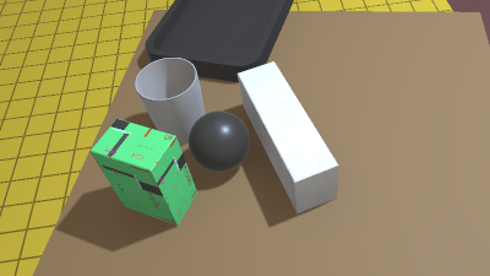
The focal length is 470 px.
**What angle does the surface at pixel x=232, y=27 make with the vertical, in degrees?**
90

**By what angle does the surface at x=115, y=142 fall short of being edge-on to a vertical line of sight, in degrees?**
90

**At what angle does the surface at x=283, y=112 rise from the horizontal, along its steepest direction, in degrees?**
0

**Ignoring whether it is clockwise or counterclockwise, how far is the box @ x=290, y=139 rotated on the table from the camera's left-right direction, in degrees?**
70

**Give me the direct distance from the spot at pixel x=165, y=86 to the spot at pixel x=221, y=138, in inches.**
4

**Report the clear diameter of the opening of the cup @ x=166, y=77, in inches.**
2

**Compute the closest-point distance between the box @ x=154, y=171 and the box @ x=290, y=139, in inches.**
3

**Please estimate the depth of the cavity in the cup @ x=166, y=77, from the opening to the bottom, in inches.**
3

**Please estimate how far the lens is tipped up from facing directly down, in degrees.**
40

